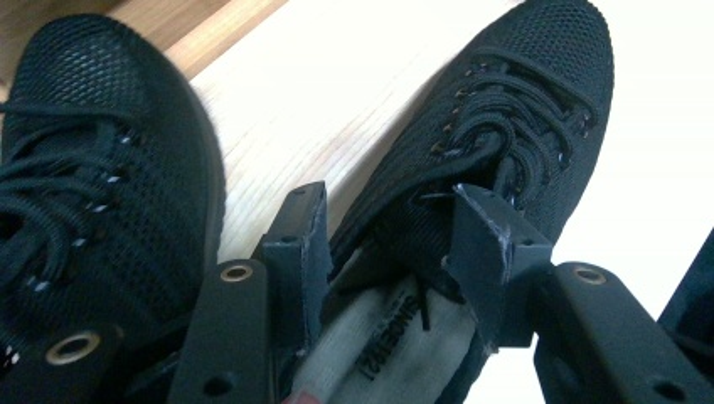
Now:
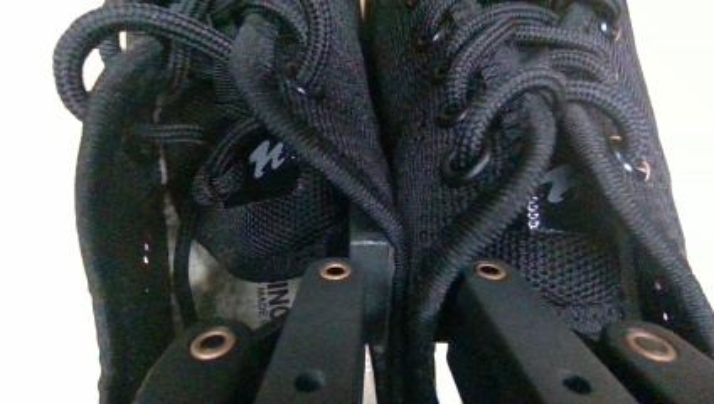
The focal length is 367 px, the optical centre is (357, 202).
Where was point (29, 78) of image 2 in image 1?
out of view
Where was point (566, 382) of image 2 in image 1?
on the gripper
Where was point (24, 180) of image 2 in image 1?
out of view
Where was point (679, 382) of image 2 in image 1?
on the gripper
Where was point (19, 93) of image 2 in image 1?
out of view
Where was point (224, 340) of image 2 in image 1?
on the gripper
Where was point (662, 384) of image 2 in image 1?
on the gripper
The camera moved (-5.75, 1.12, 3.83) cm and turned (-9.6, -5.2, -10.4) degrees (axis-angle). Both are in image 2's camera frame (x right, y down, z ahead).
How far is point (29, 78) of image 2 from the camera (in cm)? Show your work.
Same point in image 1: out of view, so can't triangulate
Depth by eye ≈ 18.6 cm
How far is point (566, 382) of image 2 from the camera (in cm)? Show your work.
Same point in image 1: it moves with the camera, so can't triangulate
Depth by eye ≈ 5.0 cm
